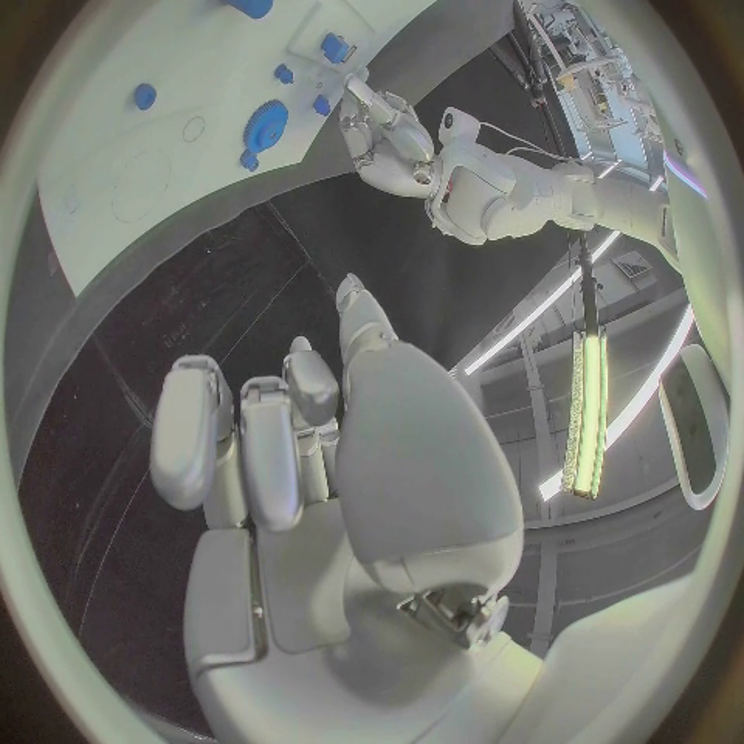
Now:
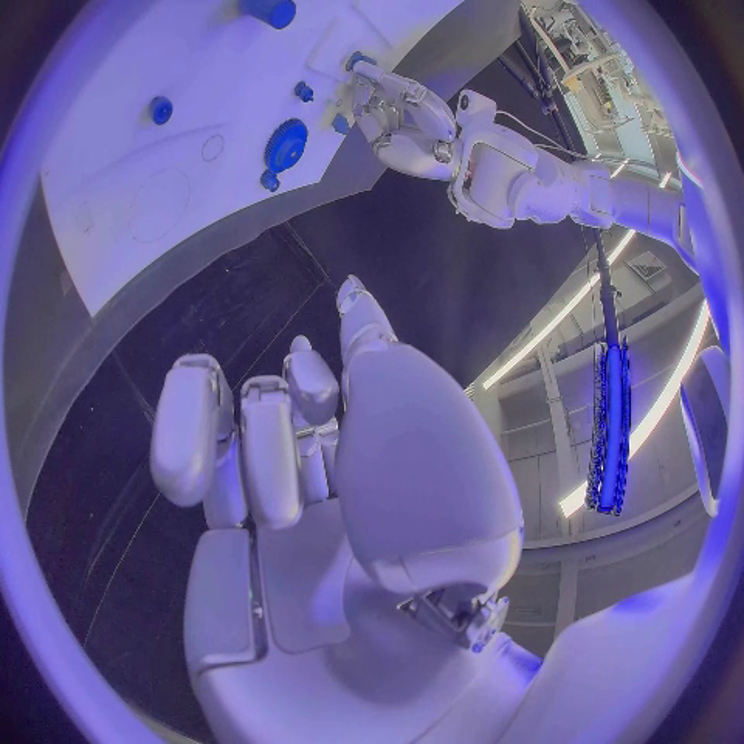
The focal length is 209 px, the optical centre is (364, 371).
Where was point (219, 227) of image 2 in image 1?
[199, 206]
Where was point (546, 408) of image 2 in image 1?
[527, 395]
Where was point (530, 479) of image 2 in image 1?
[511, 464]
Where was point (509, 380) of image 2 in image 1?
[491, 367]
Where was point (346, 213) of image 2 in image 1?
[330, 194]
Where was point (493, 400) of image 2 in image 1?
[476, 386]
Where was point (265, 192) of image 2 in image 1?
[245, 172]
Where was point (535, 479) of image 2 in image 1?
[515, 464]
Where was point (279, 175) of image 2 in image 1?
[259, 155]
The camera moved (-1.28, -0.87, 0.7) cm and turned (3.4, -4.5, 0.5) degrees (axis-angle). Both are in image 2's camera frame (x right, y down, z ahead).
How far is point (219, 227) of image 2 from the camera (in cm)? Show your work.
In image 1: (199, 206)
Lens distortion: too large to triangulate
Depth by eye ≈ 20.8 cm
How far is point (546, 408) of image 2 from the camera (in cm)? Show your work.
In image 1: (527, 395)
Lens distortion: too large to triangulate
Depth by eye ≈ 217.9 cm
